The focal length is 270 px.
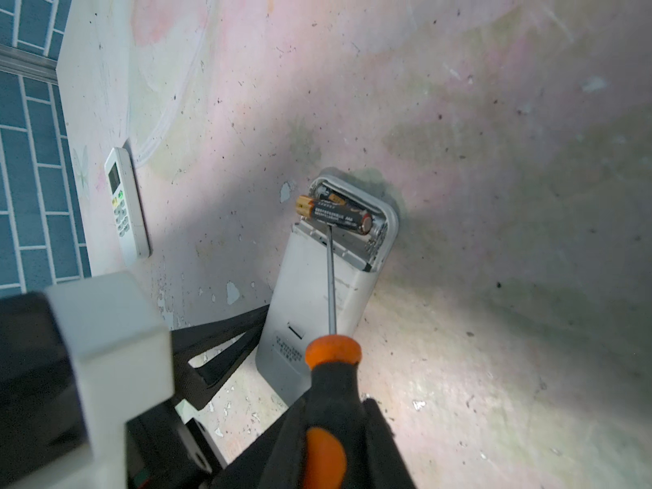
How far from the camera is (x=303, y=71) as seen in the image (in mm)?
166

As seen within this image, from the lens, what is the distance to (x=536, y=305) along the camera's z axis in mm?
102

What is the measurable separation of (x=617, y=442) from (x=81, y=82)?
68.4 cm

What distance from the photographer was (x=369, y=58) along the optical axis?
13.9cm

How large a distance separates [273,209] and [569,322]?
0.536 ft

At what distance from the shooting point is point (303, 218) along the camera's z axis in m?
0.147

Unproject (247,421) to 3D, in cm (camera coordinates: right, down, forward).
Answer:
(-6.7, 14.4, 23.4)

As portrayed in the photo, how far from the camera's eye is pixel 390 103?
13.3 cm

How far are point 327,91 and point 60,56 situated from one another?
647mm

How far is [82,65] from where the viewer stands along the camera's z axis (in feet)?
1.461

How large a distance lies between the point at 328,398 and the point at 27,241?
726 mm

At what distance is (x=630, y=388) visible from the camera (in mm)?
87

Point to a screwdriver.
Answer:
(331, 279)

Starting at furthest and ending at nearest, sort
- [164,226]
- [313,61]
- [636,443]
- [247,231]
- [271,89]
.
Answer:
[164,226], [247,231], [271,89], [313,61], [636,443]

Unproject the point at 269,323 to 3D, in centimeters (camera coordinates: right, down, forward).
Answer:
(-3.6, 4.7, 17.4)

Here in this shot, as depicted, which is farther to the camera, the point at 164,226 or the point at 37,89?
the point at 37,89

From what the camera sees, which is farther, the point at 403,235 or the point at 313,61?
the point at 313,61

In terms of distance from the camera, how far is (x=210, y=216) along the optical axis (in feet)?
0.804
